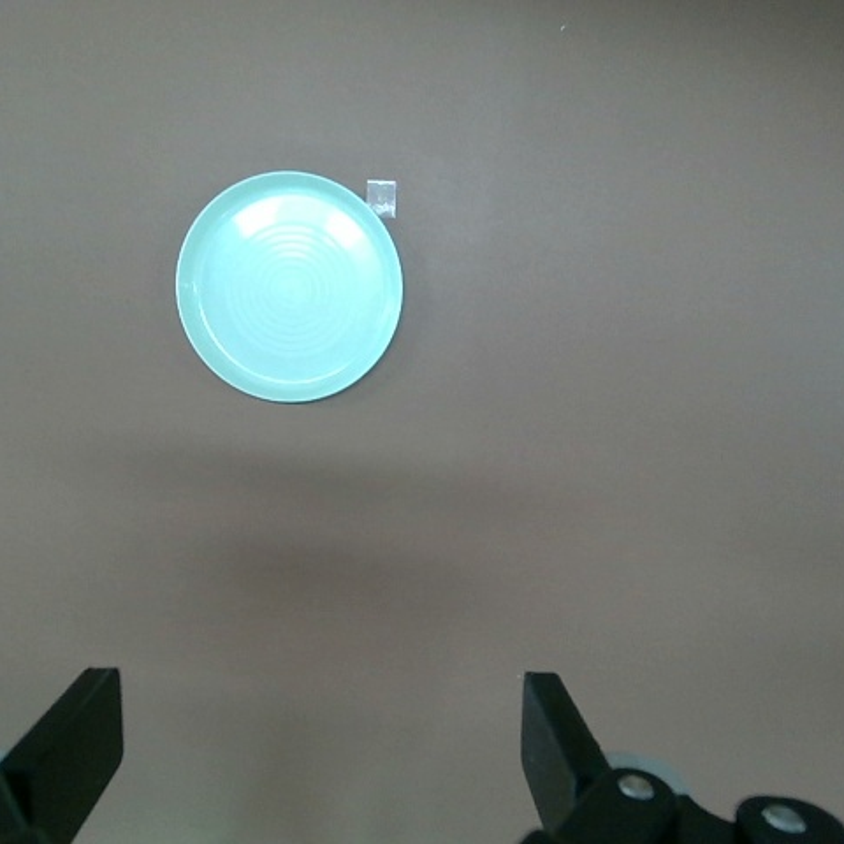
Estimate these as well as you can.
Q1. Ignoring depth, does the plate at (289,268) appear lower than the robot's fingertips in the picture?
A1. No

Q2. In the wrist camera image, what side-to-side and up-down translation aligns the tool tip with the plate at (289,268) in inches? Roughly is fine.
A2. Left 2 in and up 6 in

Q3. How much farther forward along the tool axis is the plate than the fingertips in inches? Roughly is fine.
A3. Approx. 16 in

